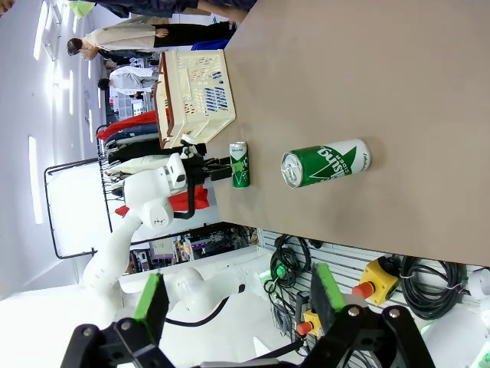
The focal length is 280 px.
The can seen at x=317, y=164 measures 5 centimetres across.
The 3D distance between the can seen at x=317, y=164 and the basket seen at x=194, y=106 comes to 56 centimetres.
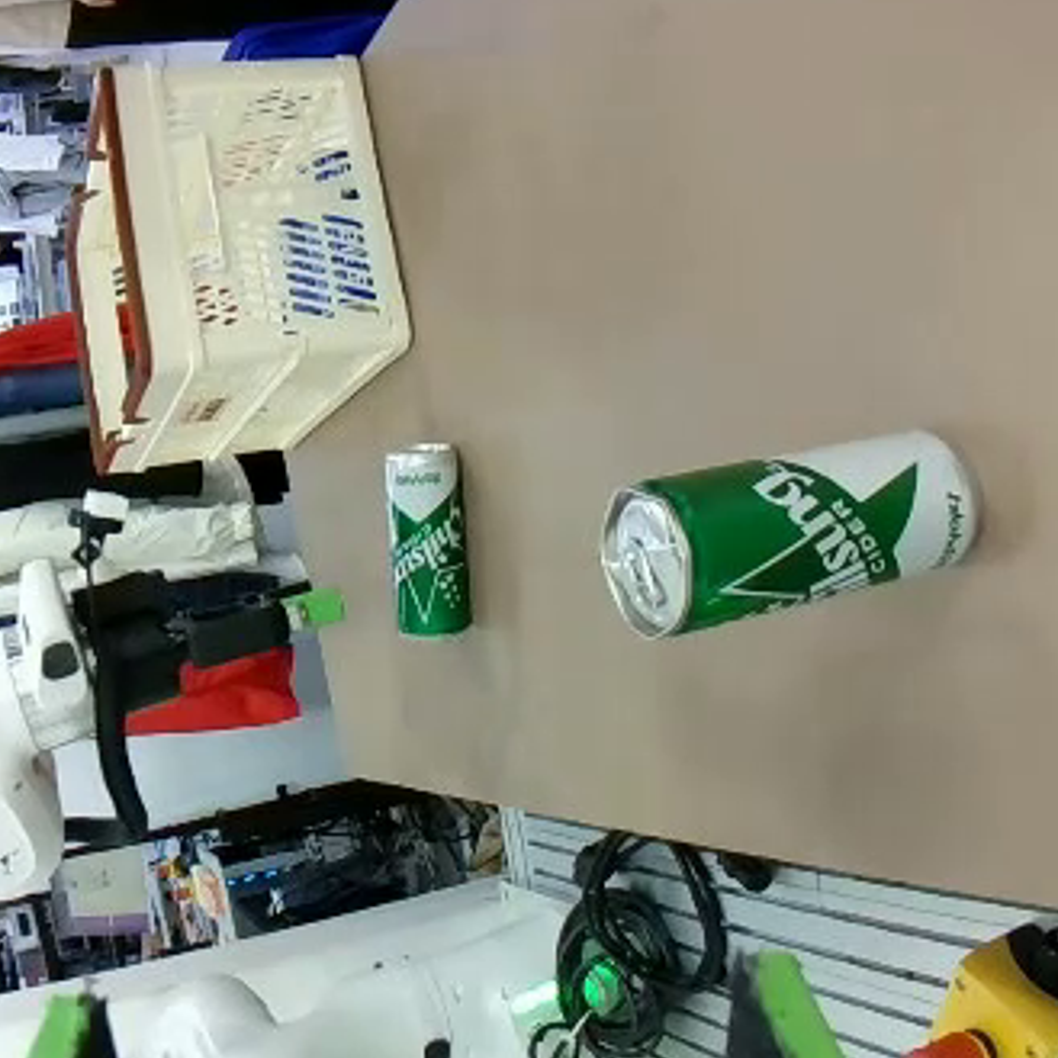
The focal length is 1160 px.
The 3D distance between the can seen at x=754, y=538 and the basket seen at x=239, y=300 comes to 55 centimetres.
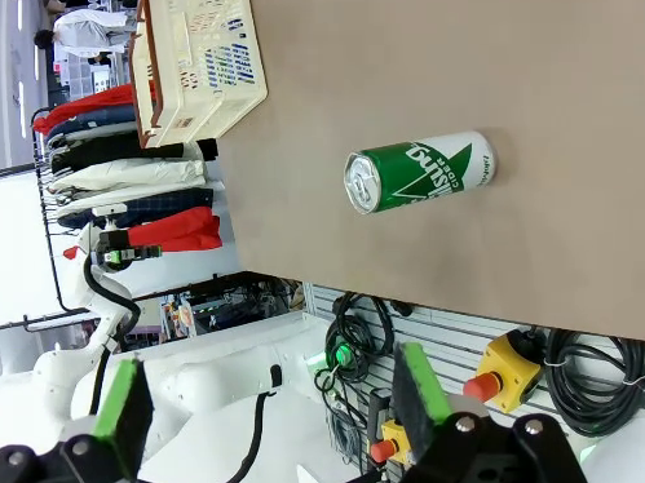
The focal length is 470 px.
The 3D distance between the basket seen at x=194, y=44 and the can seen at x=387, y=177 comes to 59 centimetres.
